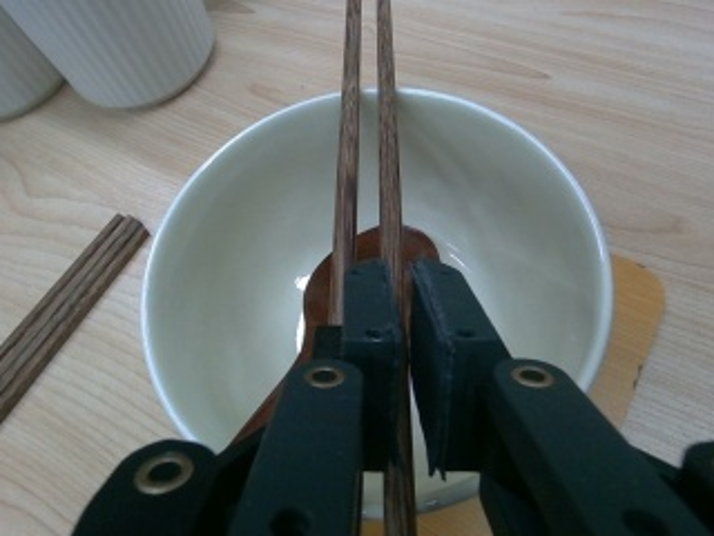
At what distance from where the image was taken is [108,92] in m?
0.251

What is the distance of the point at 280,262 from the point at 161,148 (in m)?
0.119

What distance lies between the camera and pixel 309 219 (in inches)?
7.03

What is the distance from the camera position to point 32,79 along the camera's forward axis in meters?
0.265

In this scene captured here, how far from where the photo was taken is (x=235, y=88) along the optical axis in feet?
0.862

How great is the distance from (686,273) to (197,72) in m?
0.252

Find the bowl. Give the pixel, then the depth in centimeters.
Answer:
(507,202), 15.3 centimeters

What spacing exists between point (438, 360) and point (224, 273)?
99 millimetres

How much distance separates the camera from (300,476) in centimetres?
5.3

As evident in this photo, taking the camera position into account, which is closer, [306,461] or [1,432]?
[306,461]

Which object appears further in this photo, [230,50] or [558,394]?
[230,50]

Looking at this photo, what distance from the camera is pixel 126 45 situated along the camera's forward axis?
0.230 metres

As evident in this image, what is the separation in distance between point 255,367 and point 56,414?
0.093 m

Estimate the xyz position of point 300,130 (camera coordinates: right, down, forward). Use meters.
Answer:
(-0.018, -0.044, 0.156)

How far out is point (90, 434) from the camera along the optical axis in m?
0.187

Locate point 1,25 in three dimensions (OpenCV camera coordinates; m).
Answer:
(-0.178, -0.121, 0.240)

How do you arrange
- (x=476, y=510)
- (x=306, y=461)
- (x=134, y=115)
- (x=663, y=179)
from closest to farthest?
(x=306, y=461)
(x=476, y=510)
(x=663, y=179)
(x=134, y=115)

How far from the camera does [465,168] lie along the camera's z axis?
15.9 cm
